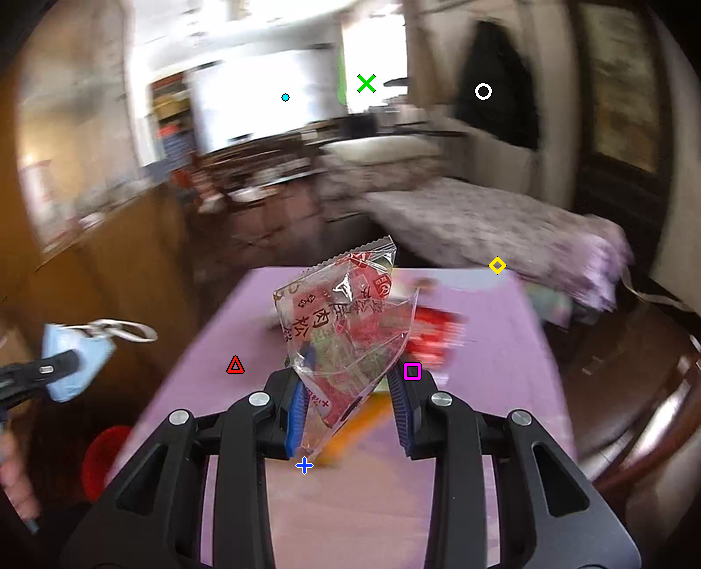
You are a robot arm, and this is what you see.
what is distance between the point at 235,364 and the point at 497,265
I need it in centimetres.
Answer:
77.5 centimeters
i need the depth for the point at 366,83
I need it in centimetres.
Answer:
226.8 centimeters
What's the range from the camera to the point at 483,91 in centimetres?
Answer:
85.2 centimeters
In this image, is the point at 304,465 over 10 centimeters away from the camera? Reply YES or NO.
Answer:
YES
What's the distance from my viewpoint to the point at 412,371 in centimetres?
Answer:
9.1 centimeters
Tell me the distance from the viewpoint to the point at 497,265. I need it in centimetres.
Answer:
76.3 centimeters
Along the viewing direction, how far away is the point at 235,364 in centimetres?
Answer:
31.9 centimeters
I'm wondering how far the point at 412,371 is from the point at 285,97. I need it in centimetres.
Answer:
335.1 centimeters
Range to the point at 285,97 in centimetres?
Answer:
252.8 centimeters
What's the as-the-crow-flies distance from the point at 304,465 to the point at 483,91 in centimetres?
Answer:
133.6 centimeters
